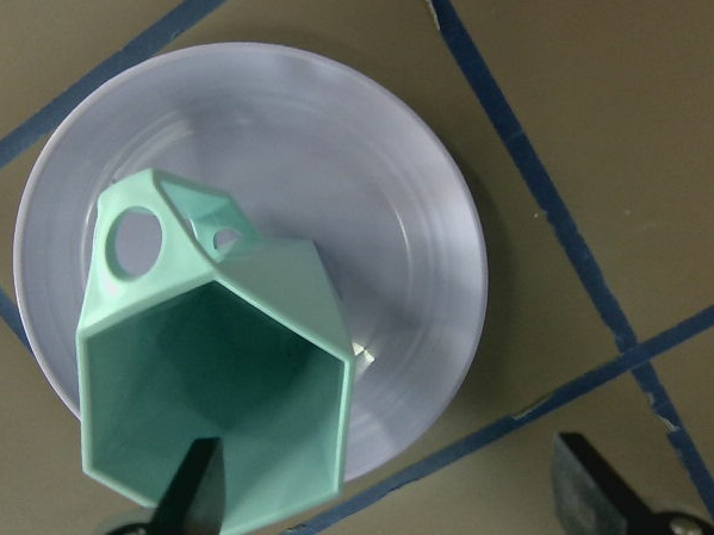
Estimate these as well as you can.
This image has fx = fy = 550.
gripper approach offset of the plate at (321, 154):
88 millimetres
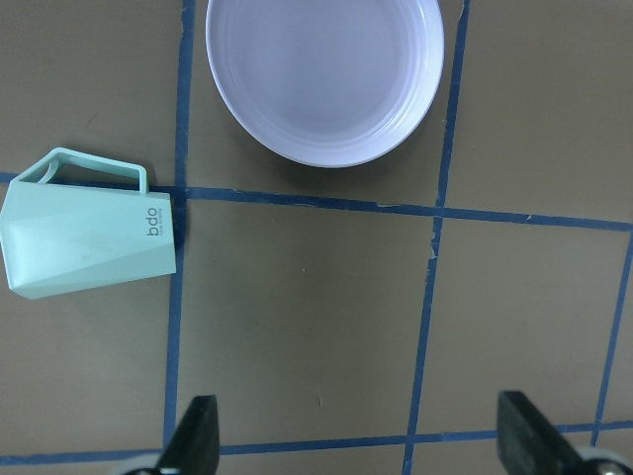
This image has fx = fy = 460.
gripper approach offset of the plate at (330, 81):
261 millimetres
